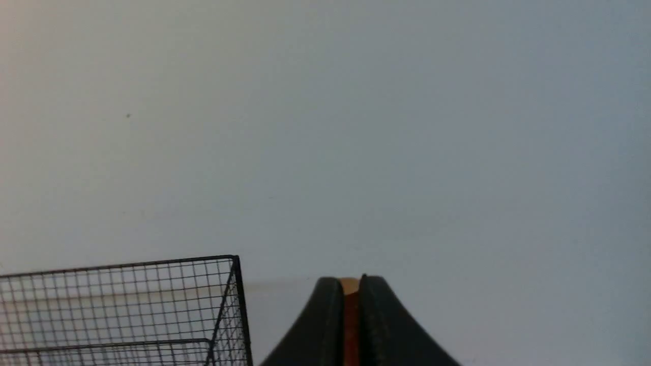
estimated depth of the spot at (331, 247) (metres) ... 0.58
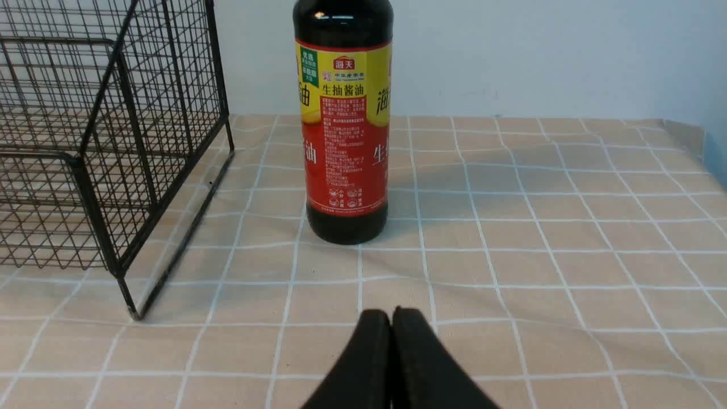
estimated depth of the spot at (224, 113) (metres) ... 0.49
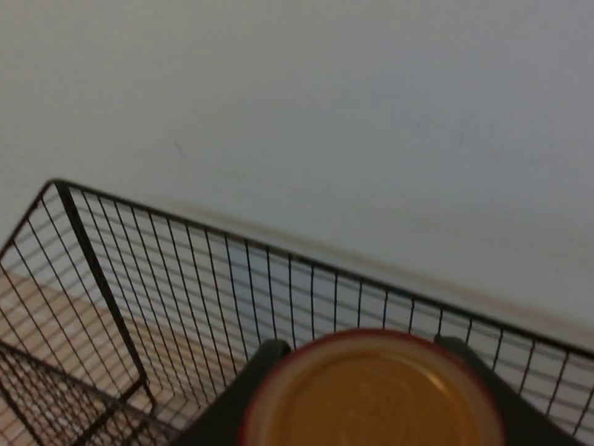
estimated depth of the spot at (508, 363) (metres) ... 0.35
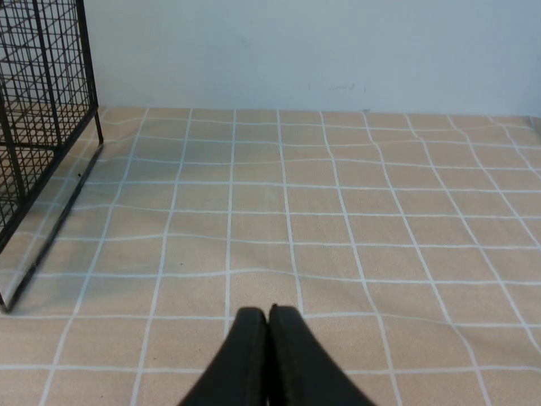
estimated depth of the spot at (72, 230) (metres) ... 0.41
